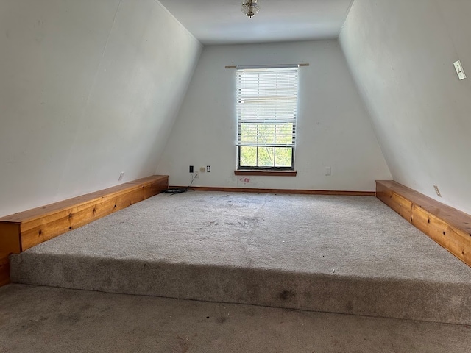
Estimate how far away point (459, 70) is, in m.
1.767
